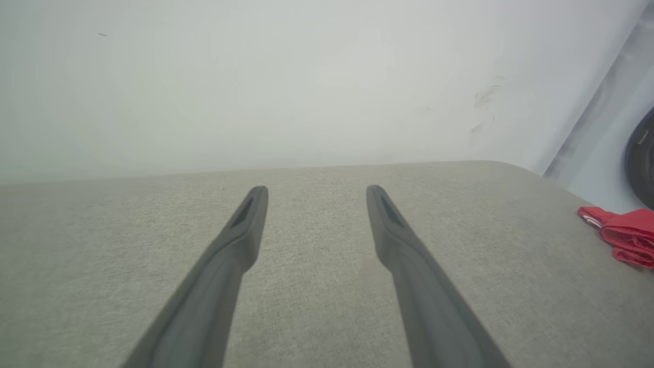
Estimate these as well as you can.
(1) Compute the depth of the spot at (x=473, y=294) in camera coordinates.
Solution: Somewhere near 22.5 cm.
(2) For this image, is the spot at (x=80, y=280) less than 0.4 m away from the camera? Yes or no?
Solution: yes
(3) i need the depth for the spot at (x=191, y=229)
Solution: About 25.3 cm.
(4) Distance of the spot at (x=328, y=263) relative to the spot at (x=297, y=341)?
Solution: Looks like 7.3 cm.
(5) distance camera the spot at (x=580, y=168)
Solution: Close to 82.4 cm.
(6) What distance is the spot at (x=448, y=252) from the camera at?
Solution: Around 26.8 cm.
